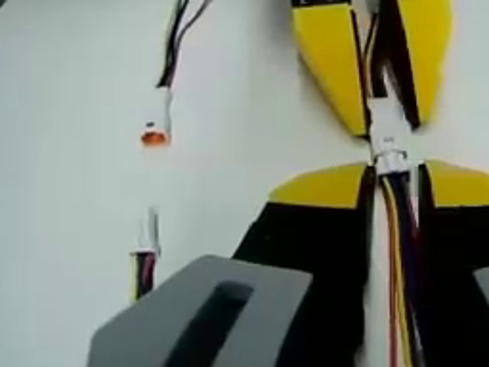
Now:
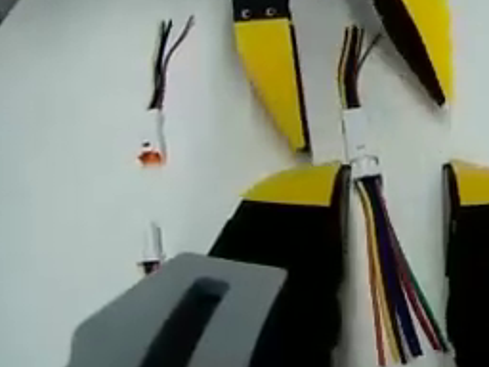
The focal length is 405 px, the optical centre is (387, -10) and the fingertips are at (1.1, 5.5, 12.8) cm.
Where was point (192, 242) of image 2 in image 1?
[195, 233]
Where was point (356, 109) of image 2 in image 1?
[382, 99]
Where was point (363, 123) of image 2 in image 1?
[391, 114]
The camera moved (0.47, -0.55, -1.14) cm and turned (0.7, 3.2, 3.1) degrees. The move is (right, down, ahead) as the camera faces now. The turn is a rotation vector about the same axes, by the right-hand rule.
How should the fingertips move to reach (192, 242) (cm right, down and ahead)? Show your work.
Match in image 1: (195, 233)
Lens distortion: too large to triangulate
Estimated depth ≈ 10.6 cm
Right of the camera ≈ -6.6 cm
Down from the camera ≈ 8.5 cm
From the fingertips = (right, down, depth) − fingertips = (-6.6, 8.5, 10.6) − (1.1, 5.5, 12.8) = (-7.7, 3.0, -2.2) cm
If I closed now, would that point be between the fingertips? no
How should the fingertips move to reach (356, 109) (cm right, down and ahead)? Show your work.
Match in image 1: (382, 99)
Lens distortion: small
Without the rotation = (382, 99) rotated by (-0.7, -3.2, -3.1) degrees = (365, 105)
Disparity in x = 365 − 356 = 9 px, too small to triangulate
Estimated depth ≈ 15.8 cm
Right of the camera ≈ -1.2 cm
Down from the camera ≈ 4.8 cm
From the fingertips = (right, down, depth) − fingertips = (-1.2, 4.8, 15.8) − (1.1, 5.5, 12.8) = (-2.3, -0.7, 3.0) cm
If I closed now, would that point be between the fingertips? no
